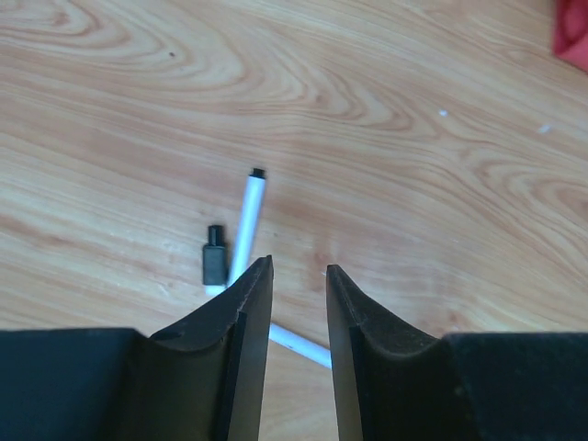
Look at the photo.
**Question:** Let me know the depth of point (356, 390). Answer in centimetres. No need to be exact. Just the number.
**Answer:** 6

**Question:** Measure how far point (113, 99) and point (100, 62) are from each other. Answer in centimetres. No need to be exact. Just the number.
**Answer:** 2

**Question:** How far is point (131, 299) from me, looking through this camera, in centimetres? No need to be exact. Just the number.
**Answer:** 21

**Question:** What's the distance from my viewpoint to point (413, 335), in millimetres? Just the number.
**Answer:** 75

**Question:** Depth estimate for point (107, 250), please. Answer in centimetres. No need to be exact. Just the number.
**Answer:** 21

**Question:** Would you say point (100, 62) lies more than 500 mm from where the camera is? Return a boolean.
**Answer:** False

